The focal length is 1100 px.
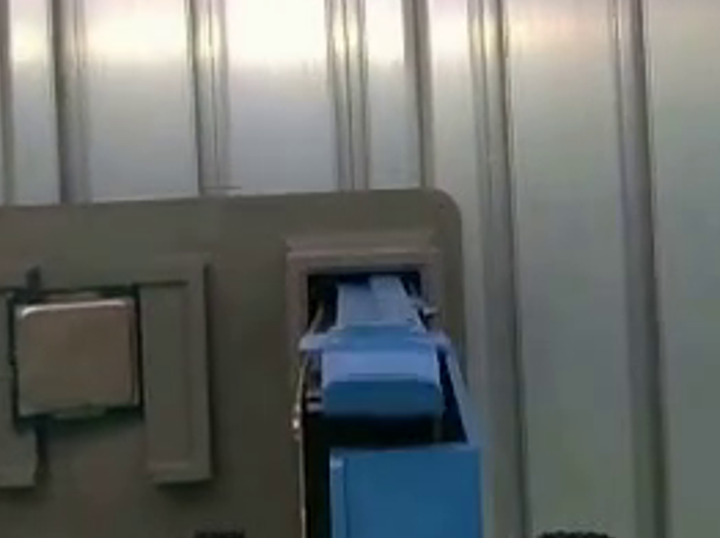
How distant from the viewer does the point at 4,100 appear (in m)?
0.31

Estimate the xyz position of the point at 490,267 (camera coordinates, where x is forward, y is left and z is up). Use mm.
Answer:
(314, -37, 1)

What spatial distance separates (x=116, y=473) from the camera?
1.006 ft

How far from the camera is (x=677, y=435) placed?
31.8cm

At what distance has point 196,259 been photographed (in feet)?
0.98

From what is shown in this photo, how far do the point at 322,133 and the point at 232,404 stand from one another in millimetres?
80

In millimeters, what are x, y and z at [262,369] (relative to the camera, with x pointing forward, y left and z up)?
(305, 27, -27)

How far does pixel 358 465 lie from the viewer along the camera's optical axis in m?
0.15

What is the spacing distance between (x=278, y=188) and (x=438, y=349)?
0.16 metres

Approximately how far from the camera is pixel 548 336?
0.32m

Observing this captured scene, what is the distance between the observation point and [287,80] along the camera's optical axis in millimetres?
308

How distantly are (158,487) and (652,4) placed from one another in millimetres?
195

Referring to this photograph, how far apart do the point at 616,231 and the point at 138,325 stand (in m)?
0.14

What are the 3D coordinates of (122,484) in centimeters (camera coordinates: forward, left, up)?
(30.7, 6.6, -5.9)

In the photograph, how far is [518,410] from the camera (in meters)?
0.32

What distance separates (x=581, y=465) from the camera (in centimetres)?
31.9

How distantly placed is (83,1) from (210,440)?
0.422 feet

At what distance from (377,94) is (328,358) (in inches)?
6.54
